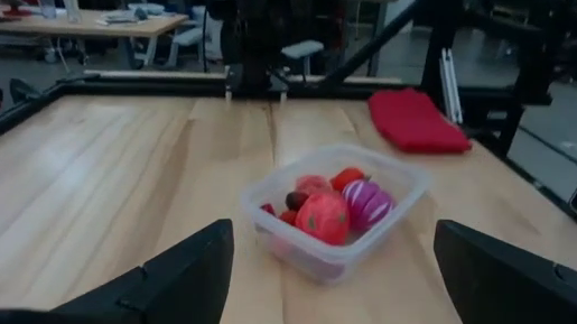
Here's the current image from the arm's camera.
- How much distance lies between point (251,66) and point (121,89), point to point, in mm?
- Just about 260 millimeters.
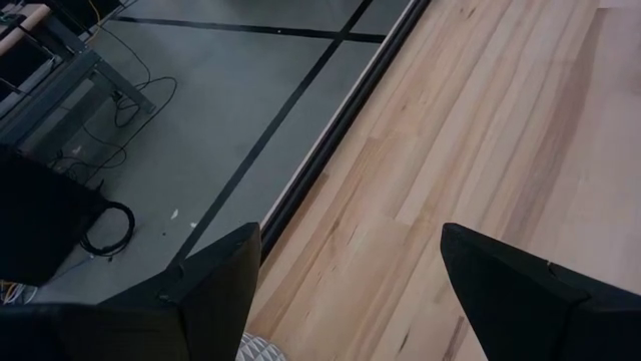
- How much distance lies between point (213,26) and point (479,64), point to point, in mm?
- Just about 2948 millimeters.
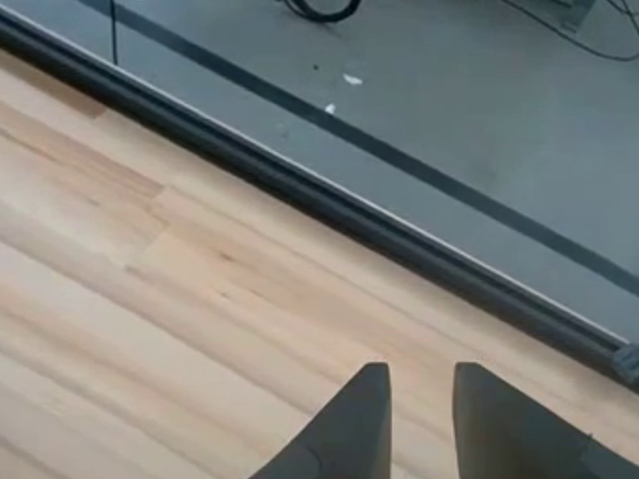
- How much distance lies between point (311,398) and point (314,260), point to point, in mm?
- Just about 102 millimeters.
